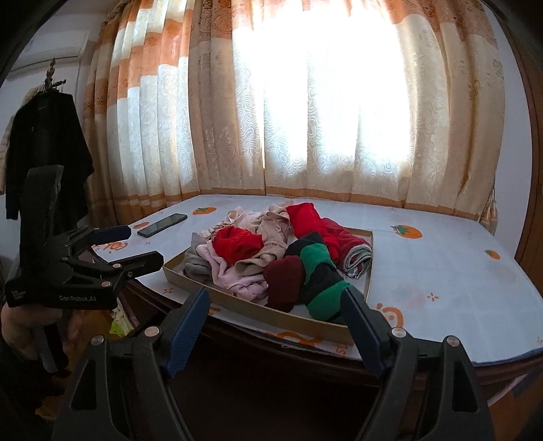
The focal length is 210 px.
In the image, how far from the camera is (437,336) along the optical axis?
0.542 feet

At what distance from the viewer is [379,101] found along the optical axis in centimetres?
44.6

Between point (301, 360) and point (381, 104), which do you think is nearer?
point (301, 360)

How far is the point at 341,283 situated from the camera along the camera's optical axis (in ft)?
0.696

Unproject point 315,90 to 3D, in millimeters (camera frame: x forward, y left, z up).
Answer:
(512, -124, 427)

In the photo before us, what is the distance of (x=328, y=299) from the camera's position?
0.675 ft

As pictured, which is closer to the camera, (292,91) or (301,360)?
(301,360)

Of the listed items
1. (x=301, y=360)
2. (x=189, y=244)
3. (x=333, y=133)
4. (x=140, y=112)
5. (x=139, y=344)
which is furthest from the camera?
(x=140, y=112)

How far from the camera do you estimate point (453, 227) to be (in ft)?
1.433

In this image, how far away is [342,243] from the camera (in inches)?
12.55

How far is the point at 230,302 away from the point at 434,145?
1.996 feet

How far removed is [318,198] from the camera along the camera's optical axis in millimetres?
702

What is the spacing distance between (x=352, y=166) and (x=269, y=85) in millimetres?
381

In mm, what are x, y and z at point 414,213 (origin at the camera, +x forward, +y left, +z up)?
(542, -437, 60)

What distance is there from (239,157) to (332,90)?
1.395 ft

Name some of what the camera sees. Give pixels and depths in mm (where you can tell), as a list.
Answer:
- black phone (162, 224): 567 mm
- green-and-black striped roll (319, 271): 233 mm
- dark coat (44, 153)
- shallow tan drawer (272, 314): 219 mm

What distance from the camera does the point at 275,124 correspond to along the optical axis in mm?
629

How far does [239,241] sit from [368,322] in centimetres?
24.8
